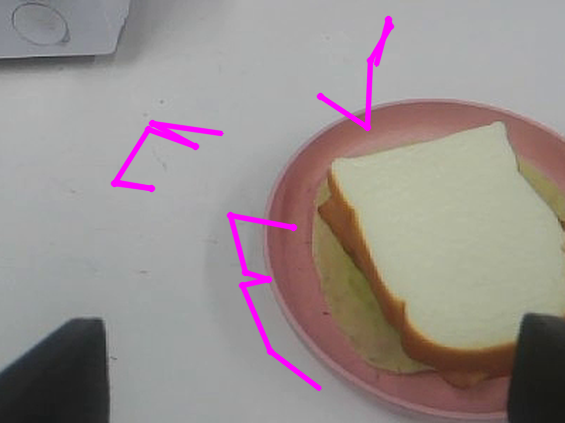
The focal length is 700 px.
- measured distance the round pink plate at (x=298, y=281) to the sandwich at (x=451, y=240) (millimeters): 91
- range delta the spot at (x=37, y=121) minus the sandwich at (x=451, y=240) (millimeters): 140
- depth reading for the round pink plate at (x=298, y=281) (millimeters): 402
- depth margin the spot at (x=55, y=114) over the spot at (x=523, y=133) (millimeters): 69
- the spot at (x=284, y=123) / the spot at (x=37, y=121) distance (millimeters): 173
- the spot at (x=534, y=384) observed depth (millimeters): 110
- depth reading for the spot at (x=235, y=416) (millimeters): 367
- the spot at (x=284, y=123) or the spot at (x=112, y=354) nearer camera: spot at (x=112, y=354)
